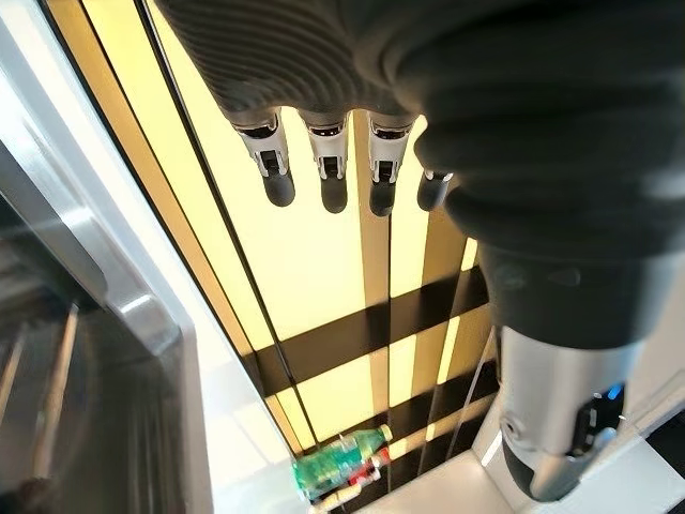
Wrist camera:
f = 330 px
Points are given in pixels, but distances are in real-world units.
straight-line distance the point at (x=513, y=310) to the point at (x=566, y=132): 3.3cm
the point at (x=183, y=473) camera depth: 26.4cm
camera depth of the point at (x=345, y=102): 7.6cm
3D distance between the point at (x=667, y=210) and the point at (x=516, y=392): 4.8cm
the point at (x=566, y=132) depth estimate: 4.4cm
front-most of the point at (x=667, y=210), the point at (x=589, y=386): The point at (x=667, y=210)
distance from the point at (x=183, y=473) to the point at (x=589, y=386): 29.9cm
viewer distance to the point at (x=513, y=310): 6.5cm
